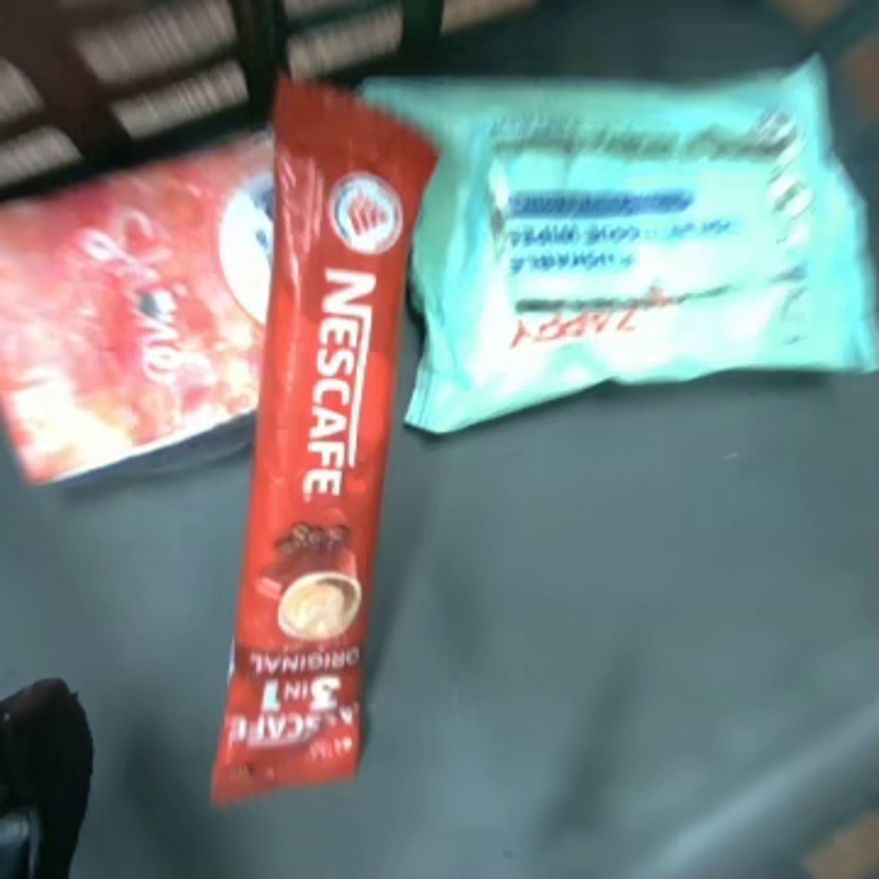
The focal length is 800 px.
**Question:** By how much should the gripper move forward to bring its tips level with the pale green pack (meters)? Digits only.
**Answer:** 0.116

**Question:** Within 0.018 metres, is the end effector aimed at the pale green pack? True or false?
**Answer:** False.

